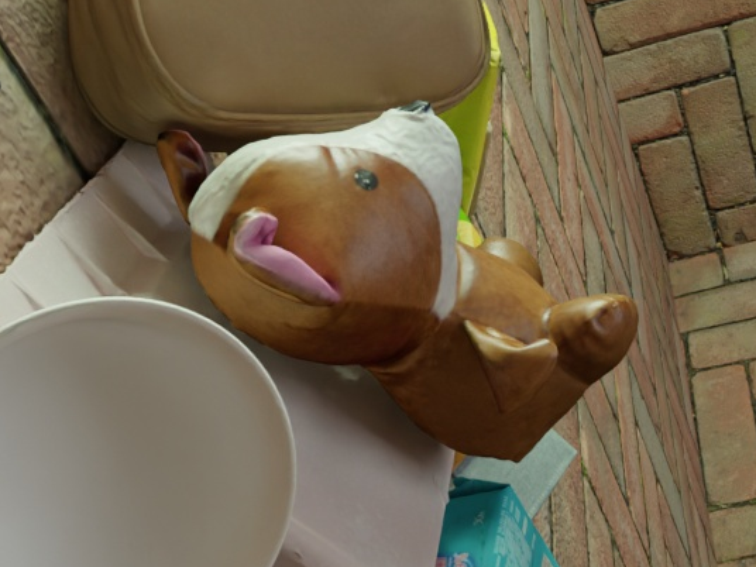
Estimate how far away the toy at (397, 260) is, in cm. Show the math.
Edges: (176, 130), (518, 460)
Physical size ≈ 19.2 cm
Size in pixels = √((518 - 176)² + (460 - 130)²) = 475 px
Focal length ≈ 1290 px
Distance from the camera = focal length · physical size / size in pixels = 1290 · 19.2 / 475 = 52.1 cm
